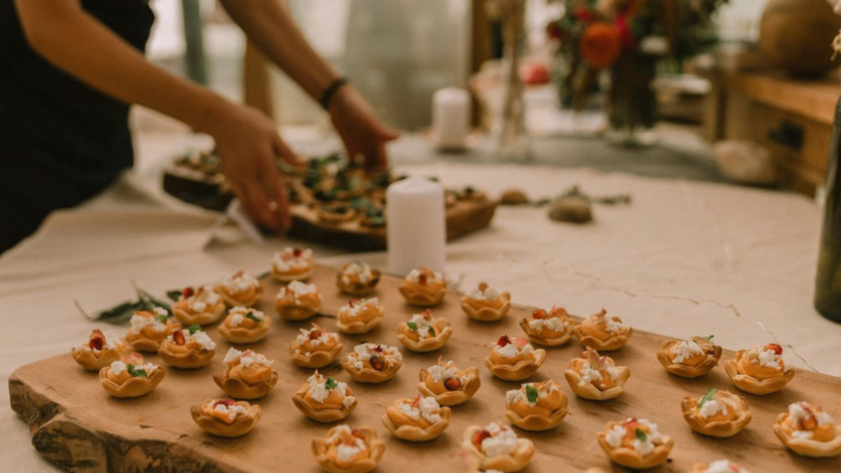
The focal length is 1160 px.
**Question:** Tell me how far into the scene the white pillar candle at (415, 225) sits, measured from the camera. Roughly is fine.
**Answer:** The white pillar candle at (415, 225) sits about 1.13 m away.

**Question:** Tell me how far into the scene the filo tart shell at (633, 454) sits, measured from the camera. Roughly is fine.
**Answer:** The filo tart shell at (633, 454) sits about 0.78 m away.

**Question:** Tell me how far into the scene the phyllo pastry cup at (635, 443) sits, measured from the camera. Roughly is fine.
**Answer:** The phyllo pastry cup at (635, 443) sits about 0.78 m away.

**Question:** Tell me how far into the scene point (165, 96) sits, measured from the camera. Roughly is fine.
**Answer:** Point (165, 96) sits about 1.20 m away.

**Question:** Tell me how far into the scene point (86, 117) sits, measured from the camera. Roughly is fine.
**Answer:** Point (86, 117) sits about 1.43 m away.

